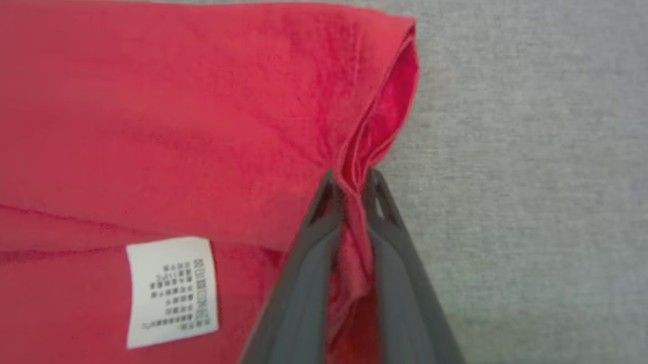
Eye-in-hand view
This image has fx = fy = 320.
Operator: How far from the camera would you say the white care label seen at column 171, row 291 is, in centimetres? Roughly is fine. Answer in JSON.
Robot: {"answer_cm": 11}
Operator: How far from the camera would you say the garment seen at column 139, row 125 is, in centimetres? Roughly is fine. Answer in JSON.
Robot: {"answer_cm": 12}
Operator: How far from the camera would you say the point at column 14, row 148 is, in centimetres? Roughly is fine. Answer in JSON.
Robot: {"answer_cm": 12}
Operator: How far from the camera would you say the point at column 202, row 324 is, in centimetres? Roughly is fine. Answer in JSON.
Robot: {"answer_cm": 11}
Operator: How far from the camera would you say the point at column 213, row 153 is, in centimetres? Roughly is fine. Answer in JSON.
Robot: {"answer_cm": 11}
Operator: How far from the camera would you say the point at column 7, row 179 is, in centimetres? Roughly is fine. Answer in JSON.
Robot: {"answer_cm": 12}
